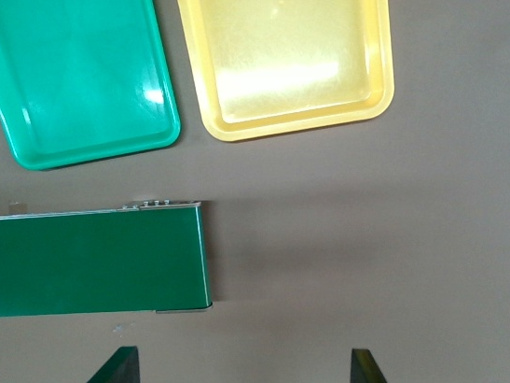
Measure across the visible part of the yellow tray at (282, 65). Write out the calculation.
True span ≈ 26.4 cm
Edges: (193, 71), (391, 56)
Apparent span = √((391 - 193)² + (71 - 56)²) = 199 px
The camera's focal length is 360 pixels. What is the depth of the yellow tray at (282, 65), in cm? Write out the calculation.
Depth = focal length × true span / apparent span = 360 × 26.4 / 199 = 47.8 cm
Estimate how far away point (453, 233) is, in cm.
55.7
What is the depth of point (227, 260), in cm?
57.8
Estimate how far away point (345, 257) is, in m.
0.572
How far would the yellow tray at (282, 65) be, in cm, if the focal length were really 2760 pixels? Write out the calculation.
Depth = focal length × true span / apparent span = 2760 × 26.4 / 199 = 366.2 cm
